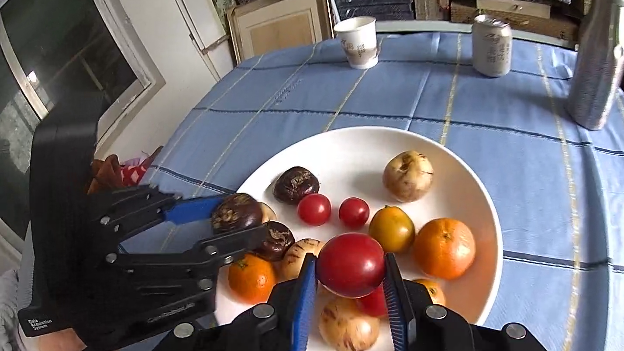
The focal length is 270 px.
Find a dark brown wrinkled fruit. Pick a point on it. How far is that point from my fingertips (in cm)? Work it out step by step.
Where the fingertips would meet: pixel (353, 267), depth ≈ 12.9 cm
Dark brown wrinkled fruit: pixel (297, 182), depth ≈ 26.7 cm
Forward = object depth − fingertip depth = 26.7 − 12.9 = 13.8 cm
Right of the fingertips ≈ -5.6 cm
Down from the fingertips ≈ -4.8 cm
Total distance = √(forward² + right² + down²) = √(13.8² + (-5.6)² + (-4.8)²) = 15.6 cm
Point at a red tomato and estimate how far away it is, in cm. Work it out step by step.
Pixel: (350, 266)
Opposite edges: (316, 265), (384, 265)
Size in the image = 384 − 316 = 68 px
True size ≈ 3.0 cm
Distance = focal length × true size ÷ size in the image = 270 × 3.0 ÷ 68 = 11.9 cm
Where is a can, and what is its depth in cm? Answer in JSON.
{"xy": [491, 32], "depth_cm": 29.7}
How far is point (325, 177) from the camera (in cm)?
28.9
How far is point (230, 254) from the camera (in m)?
0.146
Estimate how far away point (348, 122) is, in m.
0.358
